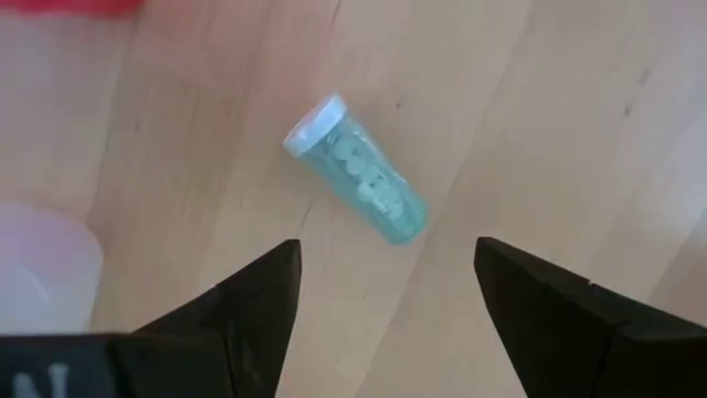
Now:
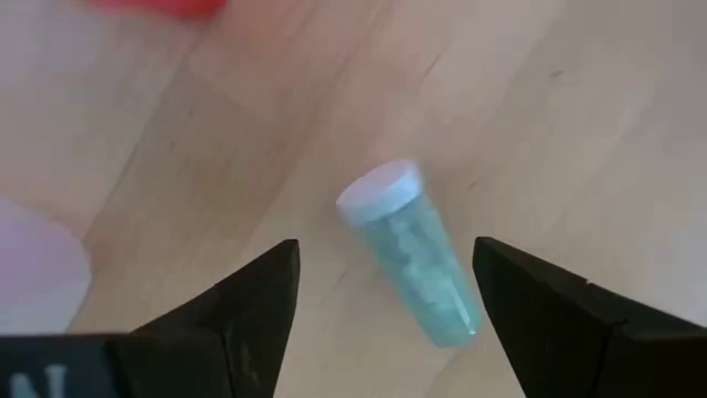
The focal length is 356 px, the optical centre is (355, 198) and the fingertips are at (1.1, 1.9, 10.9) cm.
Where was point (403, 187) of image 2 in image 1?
[331, 111]
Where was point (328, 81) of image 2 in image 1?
[253, 41]
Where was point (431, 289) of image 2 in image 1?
[384, 200]
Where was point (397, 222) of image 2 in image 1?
[341, 149]
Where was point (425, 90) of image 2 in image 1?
[338, 31]
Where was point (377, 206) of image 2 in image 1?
[313, 133]
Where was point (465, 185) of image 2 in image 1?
[391, 106]
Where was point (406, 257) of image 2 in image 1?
[357, 178]
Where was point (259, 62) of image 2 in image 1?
[190, 40]
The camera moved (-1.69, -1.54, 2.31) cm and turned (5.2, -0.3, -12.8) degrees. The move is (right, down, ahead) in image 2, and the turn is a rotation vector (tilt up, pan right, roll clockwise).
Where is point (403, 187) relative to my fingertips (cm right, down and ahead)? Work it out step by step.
In image 1: (331, 111)
Lens distortion: small
Without the rotation = (331, 111) rotated by (-5.2, 0.3, 12.8) degrees = (349, 141)
Disparity in x = 349 - 403 = -54 px
Pixels from centre = 349 - 355 = -6 px
Depth = (focal length * move right - pixels from centre * move ahead) / disparity = (356 * (-1.69) - (-6) * 2.31) / (-54) = (-601.64 - (-13.86)) / (-54) = -587.78 / (-54) = 10.9 cm
Right of the camera = (x - centre x) * depth / focal length = (403 - 355) * 10.9 / 356 = 1.5 cm
Down from the camera = (y - centre y) * depth / focal length = (187 - 198) * 10.9 / 356 = -0.3 cm
Offset = (right, down, depth) - fingertips = (1.5, -0.3, 10.9) - (1.1, 1.9, 10.9) = (0.4, -2.2, 0.0) cm
Between the fingers? no
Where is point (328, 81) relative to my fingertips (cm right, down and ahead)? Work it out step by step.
In image 1: (253, 41)
Lens distortion: small
Without the rotation = (253, 41) rotated by (-5.2, 0.3, 12.8) degrees = (291, 61)
Disparity in x = 291 - 328 = -37 px
Pixels from centre = 291 - 355 = -64 px
Depth = (focal length * move right - pixels from centre * move ahead) / disparity = (356 * (-1.69) - (-64) * 2.31) / (-37) = (-601.64 - (-147.84)) / (-37) = -453.8 / (-37) = 12.3 cm
Right of the camera = (x - centre x) * depth / focal length = (328 - 355) * 12.3 / 356 = -0.9 cm
Down from the camera = (y - centre y) * depth / focal length = (81 - 198) * 12.3 / 356 = -4.0 cm
Offset = (right, down, depth) - fingertips = (-0.9, -4.0, 12.3) - (1.1, 1.9, 10.9) = (-2.0, -5.9, 1.4) cm
Between the fingers? no
